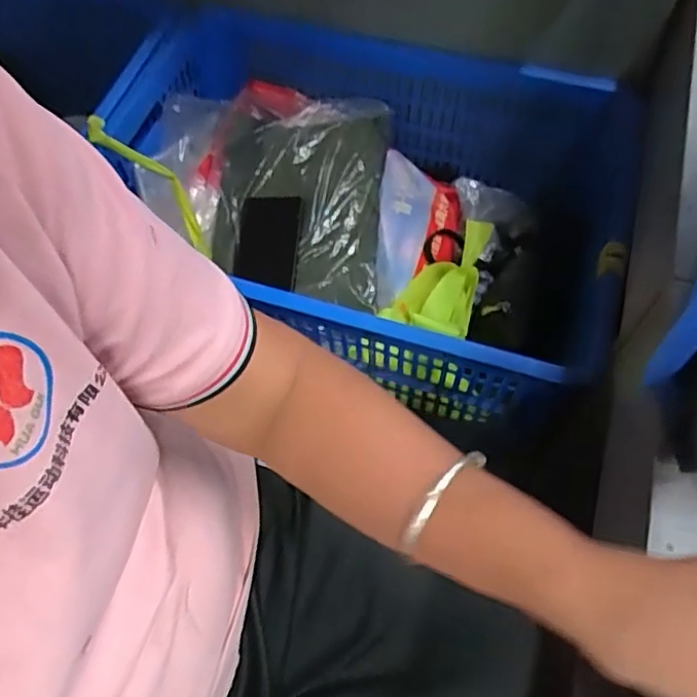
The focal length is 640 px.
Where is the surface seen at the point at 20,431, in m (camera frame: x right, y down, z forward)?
(-0.112, 0.028, 0.218)

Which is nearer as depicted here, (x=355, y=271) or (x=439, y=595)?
(x=439, y=595)

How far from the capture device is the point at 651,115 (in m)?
0.780

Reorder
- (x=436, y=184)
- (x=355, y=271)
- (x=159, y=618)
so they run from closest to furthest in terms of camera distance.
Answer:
(x=159, y=618)
(x=355, y=271)
(x=436, y=184)

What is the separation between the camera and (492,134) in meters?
0.864

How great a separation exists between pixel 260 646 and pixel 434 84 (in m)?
0.696

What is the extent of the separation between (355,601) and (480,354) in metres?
0.250

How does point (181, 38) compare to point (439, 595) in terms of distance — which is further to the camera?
point (181, 38)

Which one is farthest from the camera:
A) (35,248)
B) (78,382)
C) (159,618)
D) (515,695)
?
(515,695)

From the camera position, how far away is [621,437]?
0.633 m

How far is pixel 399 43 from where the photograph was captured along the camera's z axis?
789 millimetres

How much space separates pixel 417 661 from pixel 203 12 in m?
0.768

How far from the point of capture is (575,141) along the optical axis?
0.839 metres

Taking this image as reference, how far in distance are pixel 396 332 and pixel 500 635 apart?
0.279 metres

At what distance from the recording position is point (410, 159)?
922 mm

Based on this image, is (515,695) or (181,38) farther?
(181,38)

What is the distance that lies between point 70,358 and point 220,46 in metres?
0.724

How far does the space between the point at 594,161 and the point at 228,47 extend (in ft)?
1.656

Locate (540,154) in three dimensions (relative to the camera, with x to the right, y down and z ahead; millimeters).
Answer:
(260, -263, 868)

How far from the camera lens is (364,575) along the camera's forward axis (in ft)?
1.578

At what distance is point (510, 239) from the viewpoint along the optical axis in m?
0.940

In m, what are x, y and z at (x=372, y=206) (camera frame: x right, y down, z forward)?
(0.031, -0.185, 0.829)

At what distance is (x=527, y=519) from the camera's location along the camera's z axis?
0.278 metres
